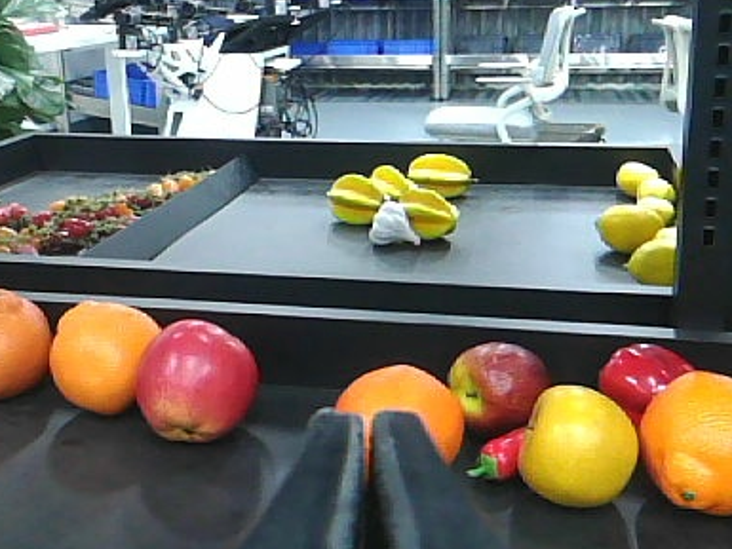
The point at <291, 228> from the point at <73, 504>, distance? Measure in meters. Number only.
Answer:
0.72
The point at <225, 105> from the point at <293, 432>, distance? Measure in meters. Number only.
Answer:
2.87
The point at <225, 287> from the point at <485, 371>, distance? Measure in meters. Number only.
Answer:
0.33
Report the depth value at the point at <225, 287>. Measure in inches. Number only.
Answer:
38
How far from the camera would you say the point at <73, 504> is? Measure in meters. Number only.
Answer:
0.68
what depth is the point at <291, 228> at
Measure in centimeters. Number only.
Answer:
136
